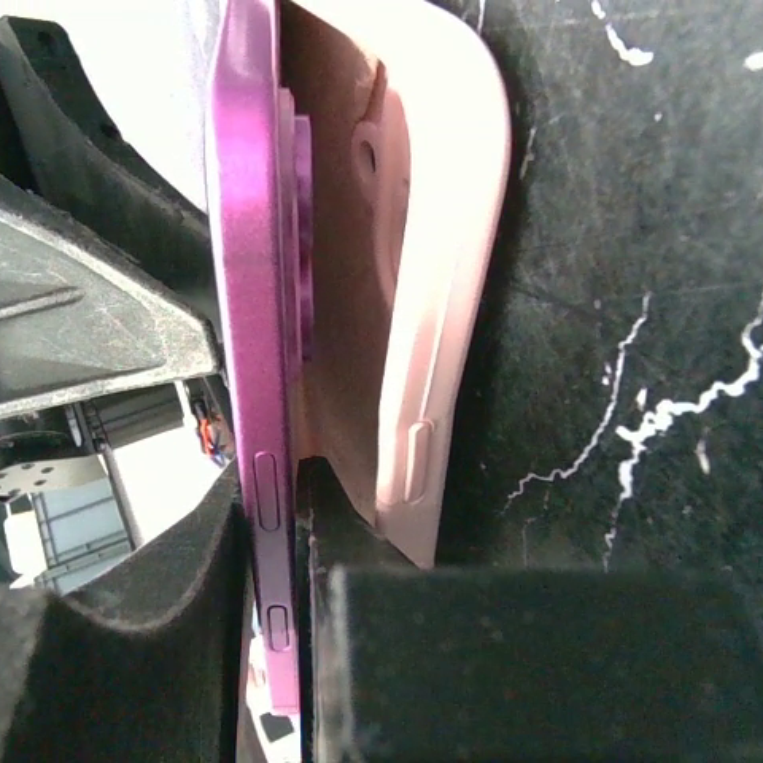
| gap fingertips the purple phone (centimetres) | 9.0 |
